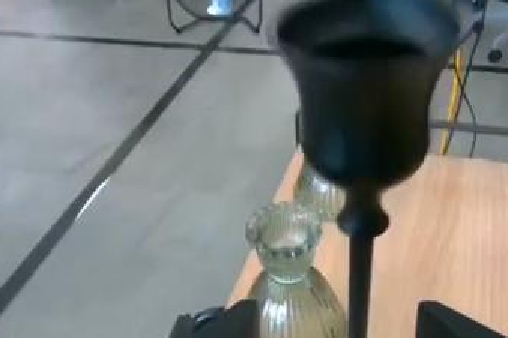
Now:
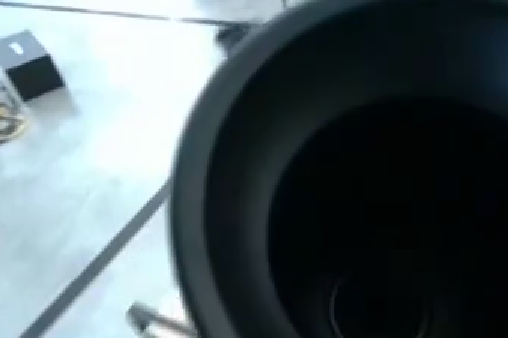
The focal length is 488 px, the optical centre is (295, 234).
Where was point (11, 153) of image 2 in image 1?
out of view
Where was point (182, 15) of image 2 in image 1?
[51, 32]
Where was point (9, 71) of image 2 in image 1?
out of view
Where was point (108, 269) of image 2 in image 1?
out of view
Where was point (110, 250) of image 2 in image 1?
out of view
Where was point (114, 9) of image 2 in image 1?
out of view
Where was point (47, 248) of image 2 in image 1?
out of view
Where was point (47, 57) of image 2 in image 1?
out of view
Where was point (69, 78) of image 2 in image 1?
out of view
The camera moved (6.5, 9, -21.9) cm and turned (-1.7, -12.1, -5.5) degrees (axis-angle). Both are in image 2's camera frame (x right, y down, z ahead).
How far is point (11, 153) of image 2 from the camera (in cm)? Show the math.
In image 1: out of view, so can't triangulate
Depth by eye ~ 260.1 cm
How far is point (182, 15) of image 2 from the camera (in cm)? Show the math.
In image 1: (51, 32)
Lens distortion: small
Corrected for the turn = (51, 32) rotated by (1.7, 12.1, 5.5) degrees = (186, 14)
Shift in x = 186 - 182 = 4 px, too small to triangulate
Depth by eye ~ 347.7 cm
